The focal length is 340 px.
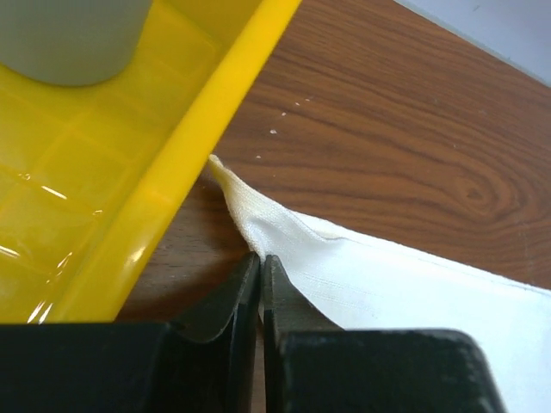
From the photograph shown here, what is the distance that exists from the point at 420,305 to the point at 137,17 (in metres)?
0.204

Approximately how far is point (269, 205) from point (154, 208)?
79 millimetres

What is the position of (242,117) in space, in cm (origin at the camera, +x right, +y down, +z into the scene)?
(-2.0, -4.8, 17.6)

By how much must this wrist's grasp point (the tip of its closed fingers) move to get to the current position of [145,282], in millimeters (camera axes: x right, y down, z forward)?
(-47, 6, -12)

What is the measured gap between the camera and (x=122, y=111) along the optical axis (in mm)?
145

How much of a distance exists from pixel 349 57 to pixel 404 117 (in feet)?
0.188

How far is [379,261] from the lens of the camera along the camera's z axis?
0.195m

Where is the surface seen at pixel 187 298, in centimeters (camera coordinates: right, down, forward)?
(-4.0, 3.8, 14.3)

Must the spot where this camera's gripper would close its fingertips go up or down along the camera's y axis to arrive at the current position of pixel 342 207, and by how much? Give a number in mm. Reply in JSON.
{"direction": "up", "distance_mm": 25}

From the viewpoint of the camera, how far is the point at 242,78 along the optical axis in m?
0.106

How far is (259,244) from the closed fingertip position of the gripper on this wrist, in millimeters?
11

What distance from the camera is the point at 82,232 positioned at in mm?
127

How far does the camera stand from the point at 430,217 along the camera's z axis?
0.228m

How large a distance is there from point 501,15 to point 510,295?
275 millimetres

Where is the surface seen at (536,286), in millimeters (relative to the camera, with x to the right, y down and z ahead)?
(208, 63, 270)

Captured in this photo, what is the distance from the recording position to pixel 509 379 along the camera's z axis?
225 mm

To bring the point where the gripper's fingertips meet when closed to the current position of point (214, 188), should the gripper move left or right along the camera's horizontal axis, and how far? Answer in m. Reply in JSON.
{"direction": "left", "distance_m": 0.023}

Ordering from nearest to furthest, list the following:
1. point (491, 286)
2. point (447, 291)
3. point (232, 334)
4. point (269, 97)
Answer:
point (232, 334)
point (269, 97)
point (447, 291)
point (491, 286)

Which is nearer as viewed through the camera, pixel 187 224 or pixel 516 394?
pixel 187 224

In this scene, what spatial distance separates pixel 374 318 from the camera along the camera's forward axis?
184 mm

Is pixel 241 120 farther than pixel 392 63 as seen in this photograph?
No

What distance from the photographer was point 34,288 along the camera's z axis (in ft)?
0.382

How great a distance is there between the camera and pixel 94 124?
13.9cm

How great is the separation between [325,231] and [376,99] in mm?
109

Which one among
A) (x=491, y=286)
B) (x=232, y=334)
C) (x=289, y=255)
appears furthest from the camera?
(x=491, y=286)

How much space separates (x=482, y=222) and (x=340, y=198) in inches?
5.33

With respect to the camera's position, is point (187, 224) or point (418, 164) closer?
point (187, 224)
